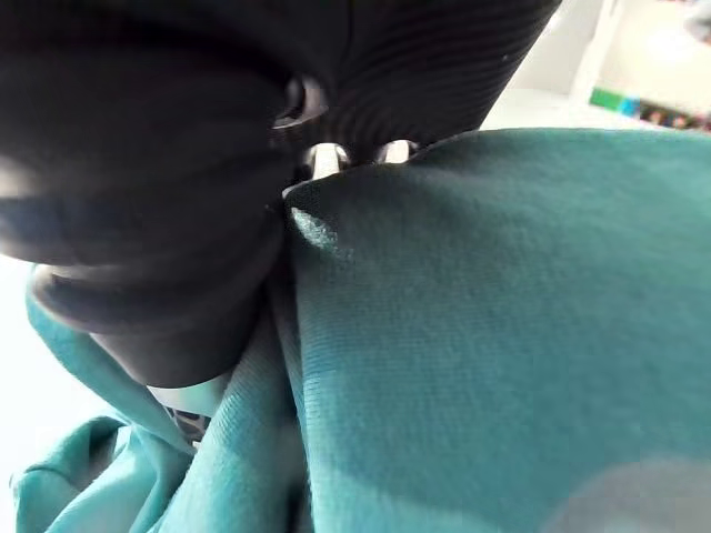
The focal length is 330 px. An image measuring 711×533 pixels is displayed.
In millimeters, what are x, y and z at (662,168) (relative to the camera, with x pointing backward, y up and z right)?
(-68, 23, 65)

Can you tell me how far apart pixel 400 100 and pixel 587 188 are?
4.3 cm

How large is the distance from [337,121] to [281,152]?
0.059 ft

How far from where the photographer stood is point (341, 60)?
0.063 metres

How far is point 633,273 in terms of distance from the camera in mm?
61

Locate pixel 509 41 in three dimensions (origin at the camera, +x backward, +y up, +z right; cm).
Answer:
(-6.2, 4.4, 3.0)

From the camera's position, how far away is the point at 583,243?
0.065 m

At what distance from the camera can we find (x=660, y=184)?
0.067 metres

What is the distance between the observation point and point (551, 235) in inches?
2.61

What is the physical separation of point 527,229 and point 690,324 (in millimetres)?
31

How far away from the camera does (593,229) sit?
0.215 feet

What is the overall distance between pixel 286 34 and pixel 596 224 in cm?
6.5

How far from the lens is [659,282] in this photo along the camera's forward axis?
6.0 centimetres

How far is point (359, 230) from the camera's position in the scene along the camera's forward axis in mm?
67

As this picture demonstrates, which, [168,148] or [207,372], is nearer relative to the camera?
[168,148]

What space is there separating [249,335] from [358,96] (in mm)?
55

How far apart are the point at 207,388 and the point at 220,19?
0.211 ft

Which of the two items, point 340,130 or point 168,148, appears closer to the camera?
point 168,148

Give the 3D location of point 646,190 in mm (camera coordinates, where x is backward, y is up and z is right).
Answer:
(-67, 18, 60)

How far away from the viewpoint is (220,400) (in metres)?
0.072

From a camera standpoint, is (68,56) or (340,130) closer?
(68,56)
